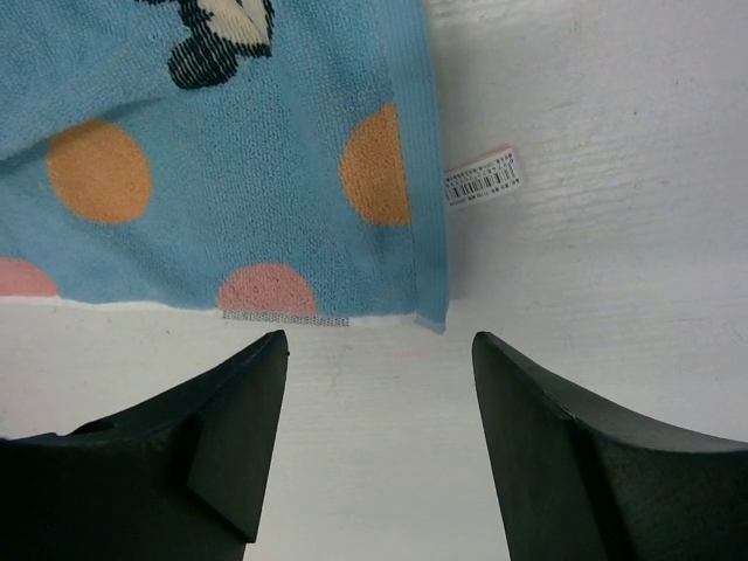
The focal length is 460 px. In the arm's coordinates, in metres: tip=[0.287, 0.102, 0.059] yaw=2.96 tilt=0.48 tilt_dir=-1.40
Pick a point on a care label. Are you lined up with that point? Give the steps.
Care label: at (494, 175)
Going straight down, the gripper lands at: (399, 286)
Gap right in the picture ≈ 0.034 m
Gap up in the picture ≈ 0.047 m
Picture right, in the arm's axes = (cos(yaw), sin(yaw)) = (cos(2.96), sin(2.96)) = (-0.984, 0.181)
Picture up, in the arm's axes = (-sin(yaw), cos(yaw)) = (-0.181, -0.984)
Move = gap right × picture right + gap up × picture up = 0.034 × (-0.984, 0.181) + 0.047 × (-0.181, -0.984) = (-0.042, -0.040) m
New position = tip + move = (0.287, 0.102) + (-0.042, -0.040) = (0.245, 0.062) m
Distance to move = √((-0.042)² + (-0.040)²) = 0.058 m
Lined up (within 0.02 m)? 0.058 ≥ 0.02, so no
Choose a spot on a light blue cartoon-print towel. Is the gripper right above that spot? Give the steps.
Light blue cartoon-print towel: at (227, 157)
Going straight down, the gripper lands at: (399, 286)
Gap right in the picture ≈ -0.070 m
Gap up in the picture ≈ 0.050 m
Picture right, in the arm's axes = (cos(yaw), sin(yaw)) = (cos(2.96), sin(2.96)) = (-0.984, 0.181)
Picture up, in the arm's axes = (-sin(yaw), cos(yaw)) = (-0.181, -0.984)
Move = gap right × picture right + gap up × picture up = -0.070 × (-0.984, 0.181) + 0.050 × (-0.181, -0.984) = (0.060, -0.062) m
New position = tip + move = (0.287, 0.102) + (0.060, -0.062) = (0.347, 0.040) m
Distance to move = √(0.060² + (-0.062)²) = 0.086 m
Lined up (within 0.02 m)? 0.086 ≥ 0.02, so no
